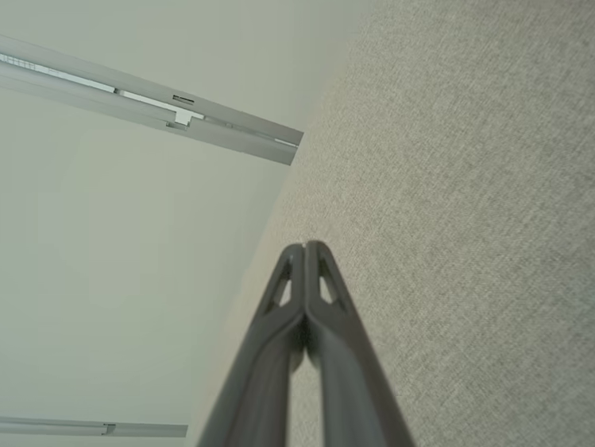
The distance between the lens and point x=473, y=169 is 18 cm.
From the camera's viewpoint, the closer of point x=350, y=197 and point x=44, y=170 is point x=350, y=197.
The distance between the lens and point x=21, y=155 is 63 cm.
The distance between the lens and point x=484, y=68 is 19 cm.
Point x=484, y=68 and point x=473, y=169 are 5 cm apart.
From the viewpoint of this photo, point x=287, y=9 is 63 cm away.
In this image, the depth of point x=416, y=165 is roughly 22 cm.
